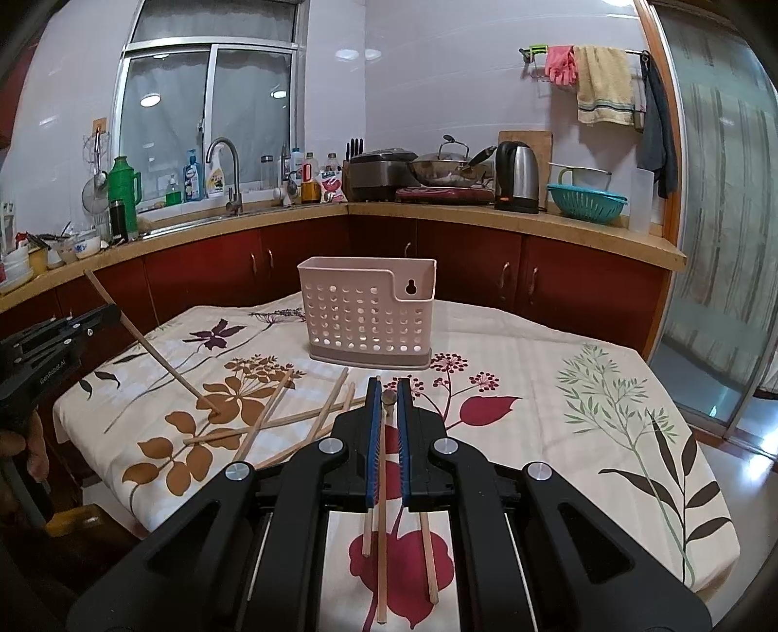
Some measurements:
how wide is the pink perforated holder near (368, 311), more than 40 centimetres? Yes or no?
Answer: No.
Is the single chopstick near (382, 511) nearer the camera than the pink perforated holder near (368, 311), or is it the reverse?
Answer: Pretty sure it's the single chopstick.
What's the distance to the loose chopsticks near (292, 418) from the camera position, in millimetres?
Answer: The camera is 324 millimetres from the loose chopsticks near (292, 418).
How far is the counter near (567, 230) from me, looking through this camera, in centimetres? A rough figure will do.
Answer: Looks like 58 centimetres.
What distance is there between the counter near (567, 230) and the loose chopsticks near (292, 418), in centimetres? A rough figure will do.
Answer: 66 centimetres or so.
